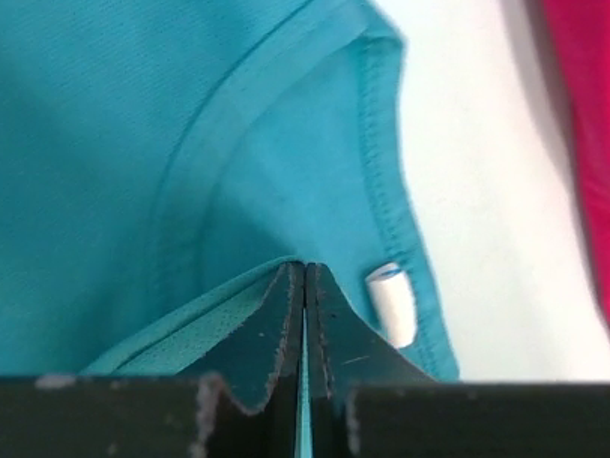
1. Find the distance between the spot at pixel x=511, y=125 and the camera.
20.6 cm
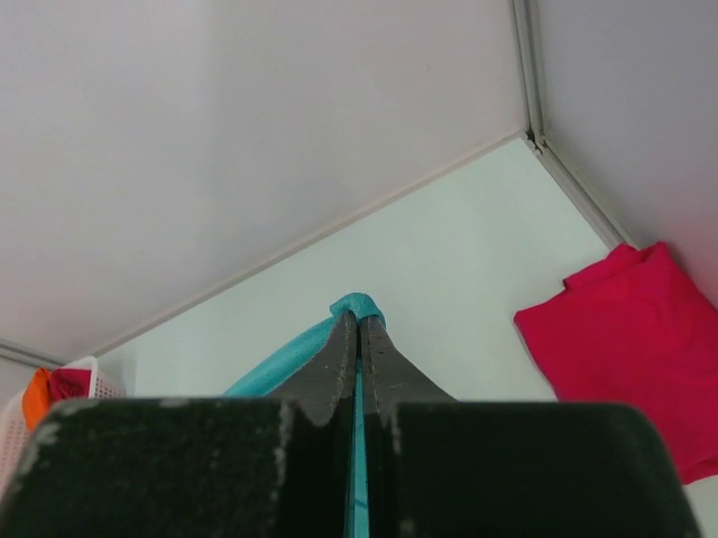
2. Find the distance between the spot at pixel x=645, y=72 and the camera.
46.7 cm
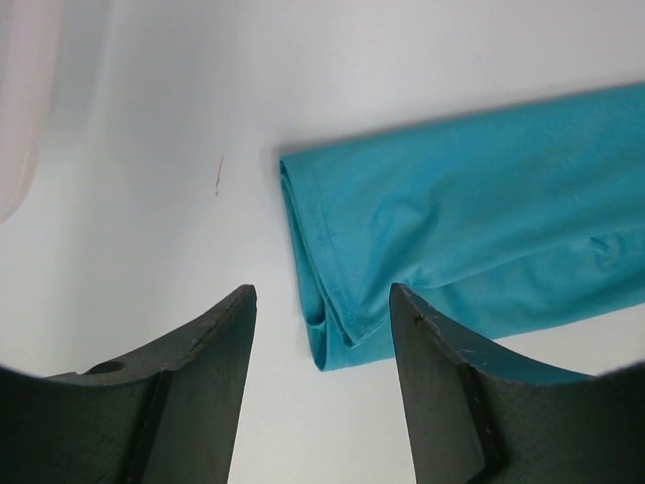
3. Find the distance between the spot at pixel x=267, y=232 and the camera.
26.7 cm
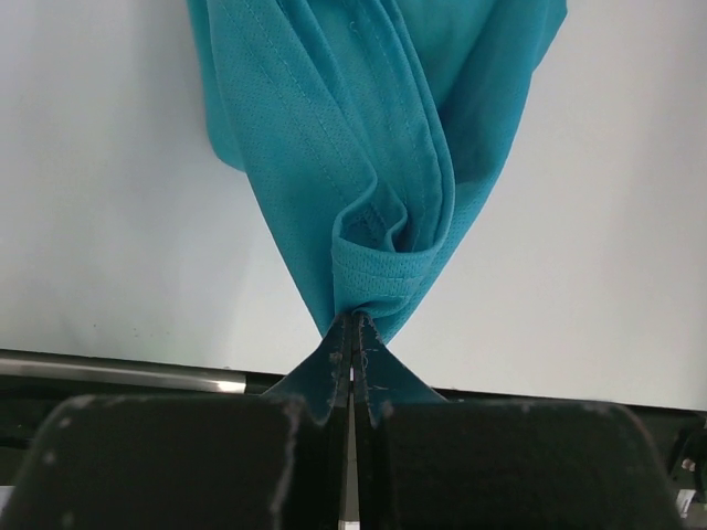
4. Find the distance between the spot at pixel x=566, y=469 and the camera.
3.1 cm
